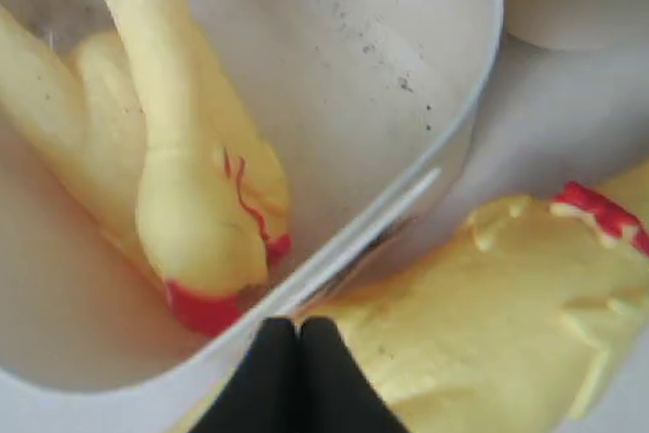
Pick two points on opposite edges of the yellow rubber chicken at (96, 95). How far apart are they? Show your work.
Physical size ≈ 8.1 cm
Opposite edges: (23, 134), (206, 38)
Size in the image = √((206 − 23)² + (134 − 38)²) = 207 px
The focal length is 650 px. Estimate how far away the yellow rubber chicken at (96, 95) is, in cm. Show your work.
Distance = focal length × physical size / size in the image = 650 × 8.1 / 207 = 25.4 cm
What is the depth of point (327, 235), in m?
0.303
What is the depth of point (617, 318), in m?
0.205
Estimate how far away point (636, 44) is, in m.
0.287
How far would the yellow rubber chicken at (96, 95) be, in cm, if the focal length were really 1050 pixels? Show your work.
Distance = focal length × physical size / size in the image = 1050 × 8.1 / 207 = 41.1 cm
